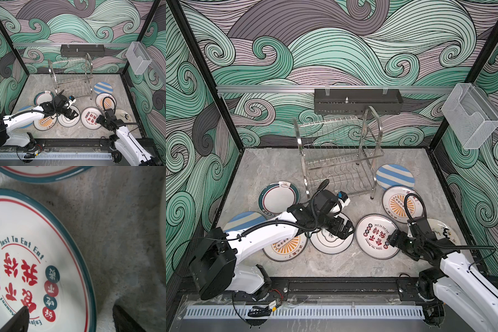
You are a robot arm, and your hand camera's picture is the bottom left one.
Straight-line range from the fingertips to the red-character plate @ (17, 237): 3.7 inches.
